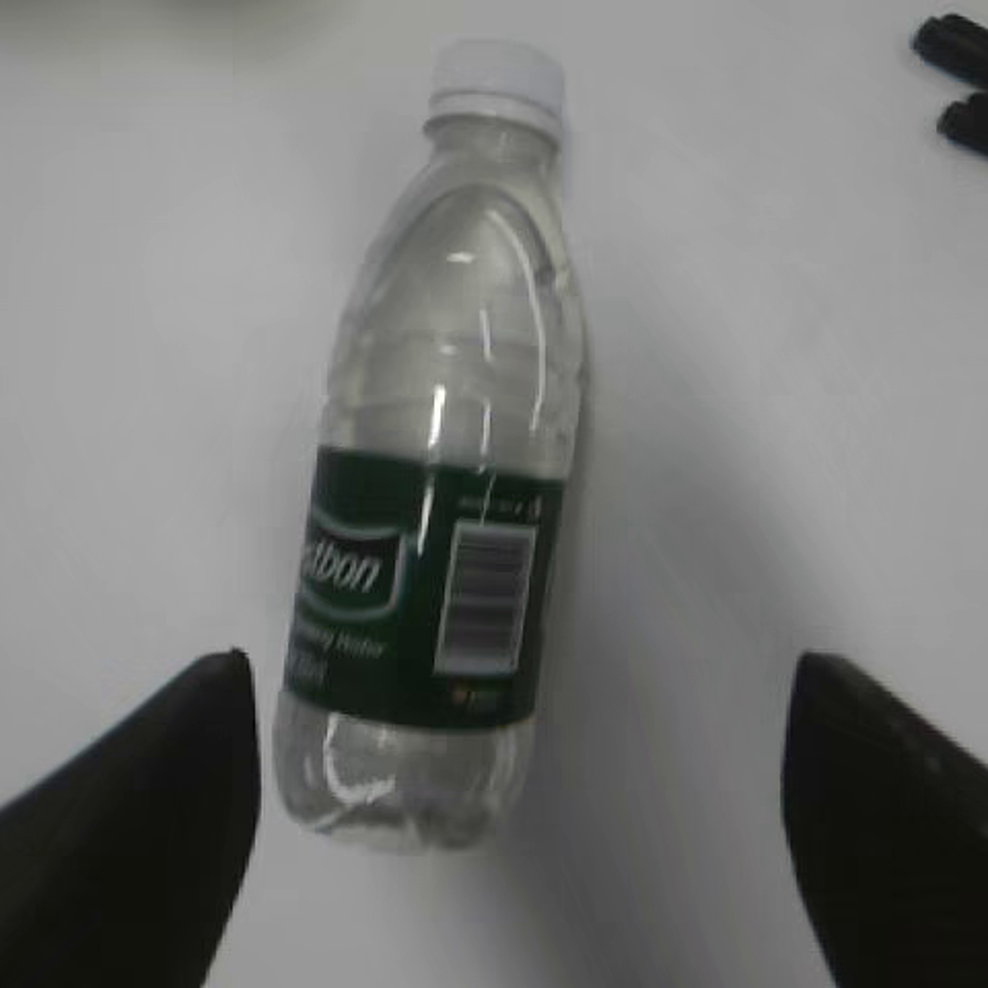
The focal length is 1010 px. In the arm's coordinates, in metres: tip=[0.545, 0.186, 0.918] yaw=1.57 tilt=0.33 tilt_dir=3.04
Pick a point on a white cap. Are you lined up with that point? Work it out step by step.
White cap: pixel (507, 81)
Where the gripper would land: (494, 609)
Error right in the image ≈ 0.003 m
Error up in the image ≈ 0.118 m
Image right, in the arm's axes = (cos(yaw), sin(yaw)) = (cos(1.57), sin(1.57)) = (0.001, 1.000)
Image up, in the arm's axes = (-sin(yaw), cos(yaw)) = (-1.000, 0.001)
Move = error right * image right + error up * image up = 0.003 * (0.001, 1.000) + 0.118 * (-1.000, 0.001) = (-0.118, 0.003) m
Goal = tip + move = (0.545, 0.186) + (-0.118, 0.003) = (0.427, 0.189) m
Distance to move = sqrt((-0.118)^2 + 0.003^2) = 0.118 m
Lined up (within 0.02 m)? 0.118 >= 0.02, so no
